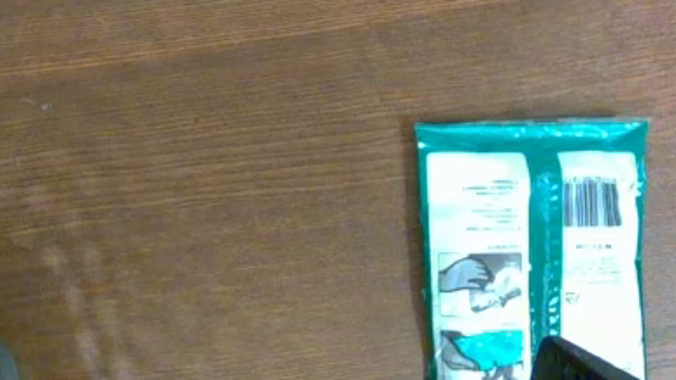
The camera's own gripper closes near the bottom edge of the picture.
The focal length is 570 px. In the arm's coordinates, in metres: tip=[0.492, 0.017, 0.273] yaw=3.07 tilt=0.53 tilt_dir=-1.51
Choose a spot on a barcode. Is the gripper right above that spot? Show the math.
Barcode: at (589, 191)
Where the gripper would land: (285, 252)
Gap right in the picture ≈ 0.187 m
Gap up in the picture ≈ 0.040 m
Picture right, in the arm's axes = (cos(yaw), sin(yaw)) = (cos(3.07), sin(3.07)) = (-0.997, 0.072)
Picture up, in the arm's axes = (-sin(yaw), cos(yaw)) = (-0.072, -0.997)
Move = gap right × picture right + gap up × picture up = 0.187 × (-0.997, 0.072) + 0.040 × (-0.072, -0.997) = (-0.189, -0.026) m
New position = tip + move = (0.492, 0.017) + (-0.189, -0.026) = (0.303, -0.009) m
Distance to move = √((-0.189)² + (-0.026)²) = 0.191 m
Lined up (within 0.02 m)? 0.191 ≥ 0.02, so no
